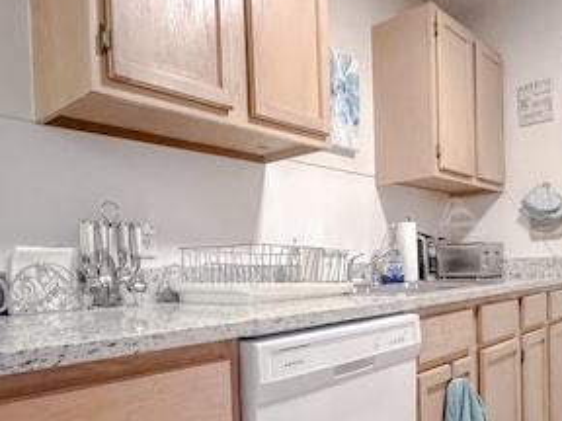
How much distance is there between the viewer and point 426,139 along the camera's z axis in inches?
92.4

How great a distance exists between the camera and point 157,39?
4.19ft

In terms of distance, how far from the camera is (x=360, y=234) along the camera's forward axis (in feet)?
7.64

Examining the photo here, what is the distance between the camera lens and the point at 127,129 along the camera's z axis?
1.48m

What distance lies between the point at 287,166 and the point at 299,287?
2.41 feet

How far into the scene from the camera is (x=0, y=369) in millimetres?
607

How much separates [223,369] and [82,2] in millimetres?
886

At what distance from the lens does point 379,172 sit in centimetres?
248

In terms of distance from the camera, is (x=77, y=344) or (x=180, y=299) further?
(x=180, y=299)

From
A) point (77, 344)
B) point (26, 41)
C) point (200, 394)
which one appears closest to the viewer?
point (77, 344)

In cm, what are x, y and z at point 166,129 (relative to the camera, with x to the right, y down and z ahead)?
(-33, -22, 150)

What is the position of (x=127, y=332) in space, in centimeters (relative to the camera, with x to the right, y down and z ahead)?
(-25, 20, 78)

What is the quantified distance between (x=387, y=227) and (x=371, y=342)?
1408 millimetres

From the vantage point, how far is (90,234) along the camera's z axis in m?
1.35

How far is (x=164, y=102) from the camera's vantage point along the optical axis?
4.22ft

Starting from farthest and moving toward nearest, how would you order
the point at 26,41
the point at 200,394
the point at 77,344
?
the point at 26,41, the point at 200,394, the point at 77,344

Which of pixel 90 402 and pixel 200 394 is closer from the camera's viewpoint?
pixel 90 402

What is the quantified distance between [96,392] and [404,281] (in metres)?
1.75

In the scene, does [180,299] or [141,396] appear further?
[180,299]

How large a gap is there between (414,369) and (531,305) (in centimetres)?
110

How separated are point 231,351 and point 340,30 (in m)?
1.84

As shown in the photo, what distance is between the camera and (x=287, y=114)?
62.6 inches

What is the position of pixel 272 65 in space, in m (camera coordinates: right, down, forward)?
(-0.03, -0.42, 1.57)
